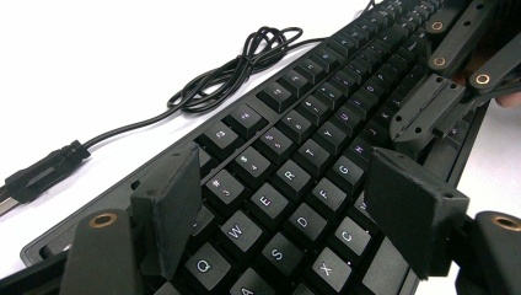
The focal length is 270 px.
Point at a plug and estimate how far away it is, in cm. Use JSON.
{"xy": [42, 171], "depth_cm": 12.5}
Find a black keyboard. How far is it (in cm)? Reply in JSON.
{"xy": [289, 97], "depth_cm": 16.2}
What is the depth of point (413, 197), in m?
0.073
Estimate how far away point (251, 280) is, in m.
0.102
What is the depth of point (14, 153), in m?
0.136
